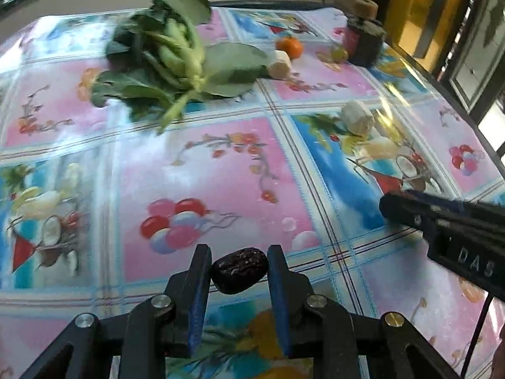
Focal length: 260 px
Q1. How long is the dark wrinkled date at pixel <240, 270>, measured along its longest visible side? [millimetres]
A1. 26mm.

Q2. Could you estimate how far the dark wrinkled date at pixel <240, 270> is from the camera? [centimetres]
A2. 10.4cm.

